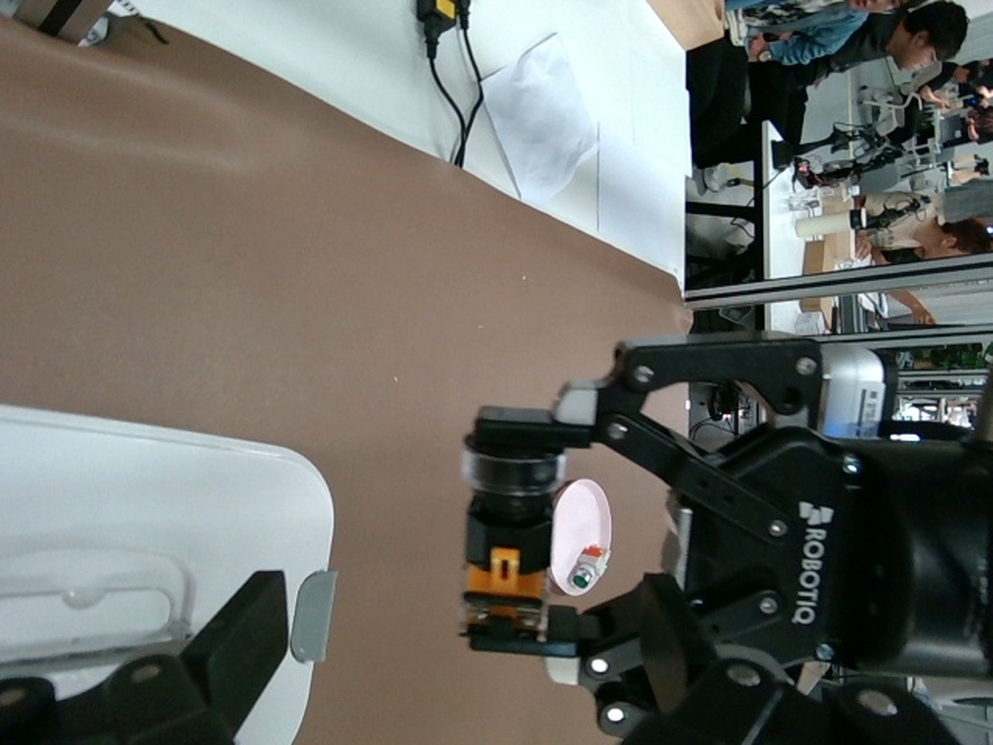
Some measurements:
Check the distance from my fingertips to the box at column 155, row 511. About 274 millimetres.
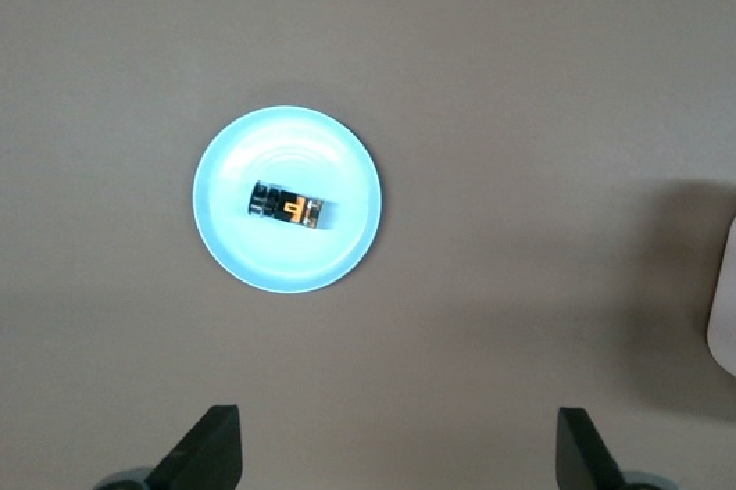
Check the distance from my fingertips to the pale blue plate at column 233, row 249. About 432 millimetres.
